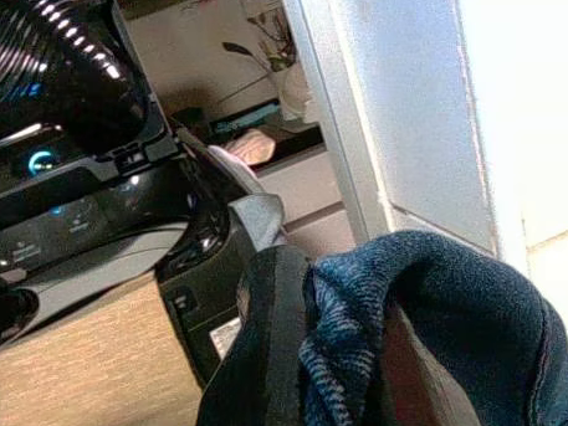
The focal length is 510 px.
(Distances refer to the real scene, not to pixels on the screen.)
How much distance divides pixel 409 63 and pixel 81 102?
566 millimetres

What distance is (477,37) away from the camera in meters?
0.220

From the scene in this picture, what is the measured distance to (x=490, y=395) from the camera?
4.27 inches

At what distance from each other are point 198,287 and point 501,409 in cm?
36.1

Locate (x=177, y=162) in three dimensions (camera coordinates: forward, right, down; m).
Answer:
(0.749, -0.159, -0.075)

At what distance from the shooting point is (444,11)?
0.229 metres

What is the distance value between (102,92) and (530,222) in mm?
622

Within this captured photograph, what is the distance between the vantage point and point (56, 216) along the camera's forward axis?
766 millimetres

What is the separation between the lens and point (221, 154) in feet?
2.295

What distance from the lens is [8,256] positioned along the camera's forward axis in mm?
756

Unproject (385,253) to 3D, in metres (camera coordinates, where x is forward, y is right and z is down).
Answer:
(0.081, 0.016, 0.007)

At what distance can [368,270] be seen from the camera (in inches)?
3.02

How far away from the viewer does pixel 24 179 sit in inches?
29.13

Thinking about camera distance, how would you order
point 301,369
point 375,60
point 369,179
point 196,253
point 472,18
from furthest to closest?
point 196,253
point 369,179
point 375,60
point 472,18
point 301,369

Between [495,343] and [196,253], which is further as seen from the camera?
[196,253]

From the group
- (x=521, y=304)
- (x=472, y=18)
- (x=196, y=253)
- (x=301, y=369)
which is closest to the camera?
(x=301, y=369)

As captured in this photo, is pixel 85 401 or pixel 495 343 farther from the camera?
pixel 85 401

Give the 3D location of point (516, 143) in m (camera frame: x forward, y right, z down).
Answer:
(0.237, 0.108, -0.032)

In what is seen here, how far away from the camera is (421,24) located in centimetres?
24.9

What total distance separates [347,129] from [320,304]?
300 millimetres

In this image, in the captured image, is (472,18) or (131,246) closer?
(472,18)

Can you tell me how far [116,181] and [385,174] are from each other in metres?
0.505

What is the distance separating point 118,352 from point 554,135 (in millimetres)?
371
